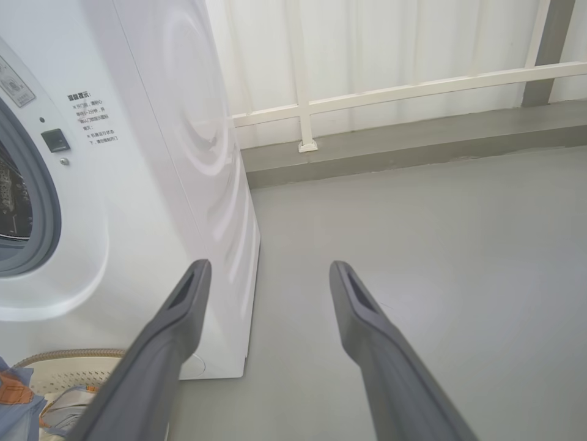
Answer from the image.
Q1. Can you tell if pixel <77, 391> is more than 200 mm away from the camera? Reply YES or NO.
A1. YES.

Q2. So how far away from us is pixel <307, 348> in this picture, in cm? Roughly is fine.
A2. 57 cm.

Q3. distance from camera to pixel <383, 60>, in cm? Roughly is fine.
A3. 112 cm.

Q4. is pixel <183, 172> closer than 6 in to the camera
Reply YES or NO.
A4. NO.

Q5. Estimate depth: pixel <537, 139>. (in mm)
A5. 1084 mm.

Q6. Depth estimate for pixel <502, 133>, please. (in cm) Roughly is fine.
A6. 109 cm.

